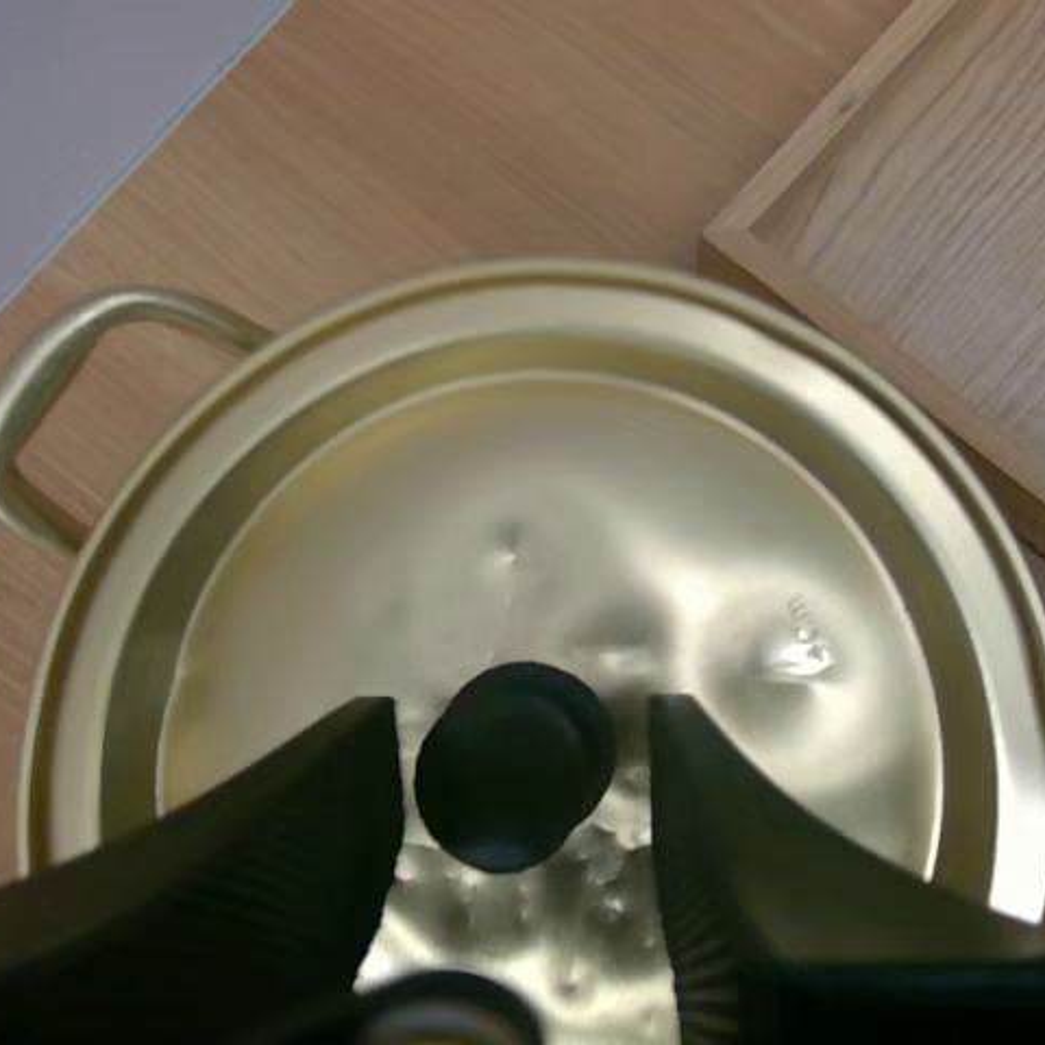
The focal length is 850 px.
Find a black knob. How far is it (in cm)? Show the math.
Position in the image: (517, 767)
Endpoints: (440, 846), (585, 684)
Size in the image = sqrt((585 - 440)^2 + (846 - 684)^2) = 217 px
Real size: about 3.0 cm
Distance from the camera = focal length * real size / size in the image = 850 * 3.0 / 217 = 11.8 cm
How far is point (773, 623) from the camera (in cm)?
13.9
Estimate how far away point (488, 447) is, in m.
0.150
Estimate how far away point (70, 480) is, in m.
0.229
